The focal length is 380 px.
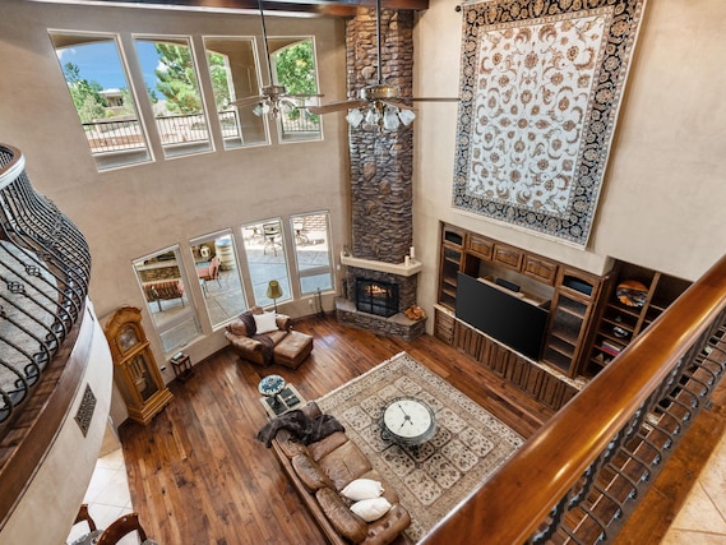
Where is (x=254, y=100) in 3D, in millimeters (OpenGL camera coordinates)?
(-1153, 1832, -4076)

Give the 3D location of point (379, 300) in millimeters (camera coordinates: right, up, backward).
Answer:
(337, -569, -7785)

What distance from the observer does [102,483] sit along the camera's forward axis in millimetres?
5085

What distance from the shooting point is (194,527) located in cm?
450

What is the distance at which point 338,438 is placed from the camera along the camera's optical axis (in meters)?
5.11

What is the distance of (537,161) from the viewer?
16.4ft

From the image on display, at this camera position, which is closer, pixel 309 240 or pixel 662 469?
pixel 662 469

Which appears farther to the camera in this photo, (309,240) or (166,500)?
(309,240)

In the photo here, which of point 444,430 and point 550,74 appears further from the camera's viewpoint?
point 444,430

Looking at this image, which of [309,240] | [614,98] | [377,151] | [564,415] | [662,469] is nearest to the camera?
[564,415]

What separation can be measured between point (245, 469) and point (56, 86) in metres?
5.40

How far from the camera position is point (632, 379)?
2.64 ft

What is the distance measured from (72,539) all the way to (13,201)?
4.32 meters

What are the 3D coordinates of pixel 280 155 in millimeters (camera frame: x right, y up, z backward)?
(-1480, 2097, -6842)

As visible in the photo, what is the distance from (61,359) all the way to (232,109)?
17.5 ft

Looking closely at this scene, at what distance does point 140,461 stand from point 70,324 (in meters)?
4.11

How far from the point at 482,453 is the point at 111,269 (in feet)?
19.0

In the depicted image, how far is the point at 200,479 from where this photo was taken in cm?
506

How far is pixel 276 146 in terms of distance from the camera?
22.2 ft

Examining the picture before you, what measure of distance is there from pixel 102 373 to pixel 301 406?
334cm

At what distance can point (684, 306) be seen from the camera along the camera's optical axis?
3.35 ft

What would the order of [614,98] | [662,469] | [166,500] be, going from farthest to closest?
[166,500] → [614,98] → [662,469]

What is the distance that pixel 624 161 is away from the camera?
4.23m
